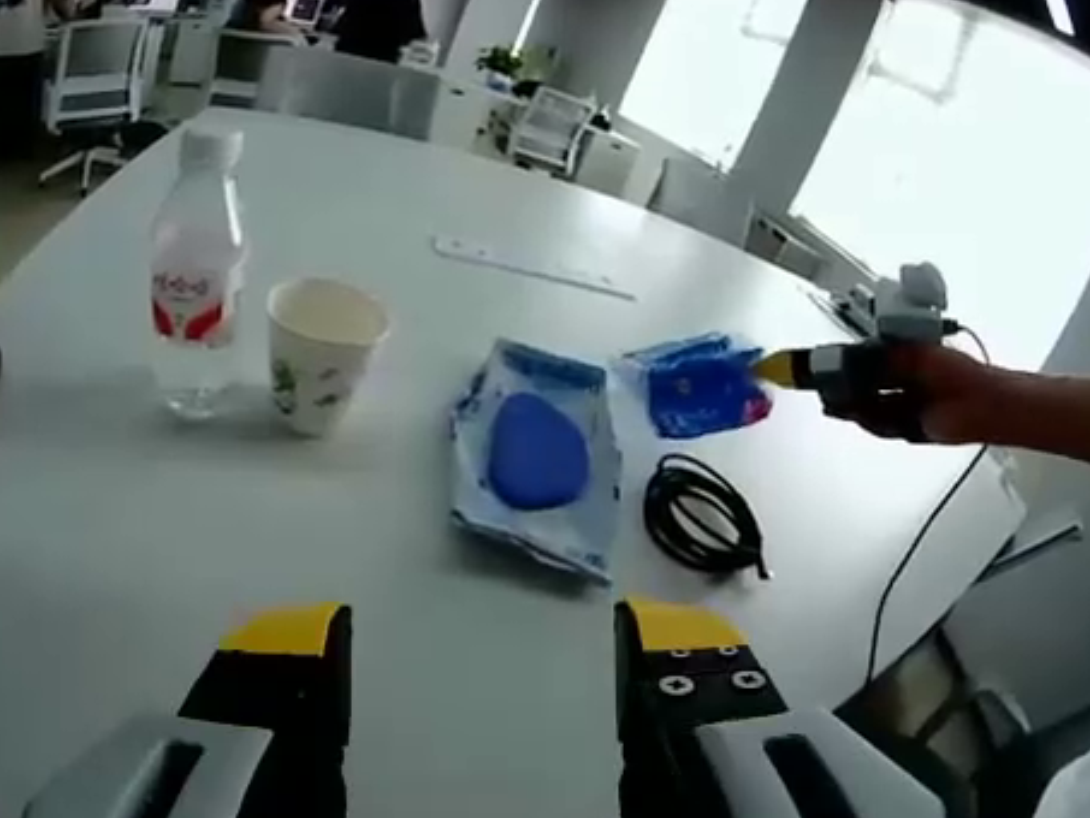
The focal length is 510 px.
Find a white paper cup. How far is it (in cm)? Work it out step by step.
Location: (328, 323)
Endpoints: (328, 280), (328, 431)
Size in the image = 431 - 280 = 151 px
Real size: about 9.3 cm
Distance from the camera = focal length * real size / size in the image = 510 * 9.3 / 151 = 31.4 cm
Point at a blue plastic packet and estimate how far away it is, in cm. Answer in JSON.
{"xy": [696, 383], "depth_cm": 39.8}
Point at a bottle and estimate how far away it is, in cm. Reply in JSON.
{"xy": [198, 232], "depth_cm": 21.2}
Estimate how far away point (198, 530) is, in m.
0.227
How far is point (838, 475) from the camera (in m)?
0.509
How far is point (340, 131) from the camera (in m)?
0.928
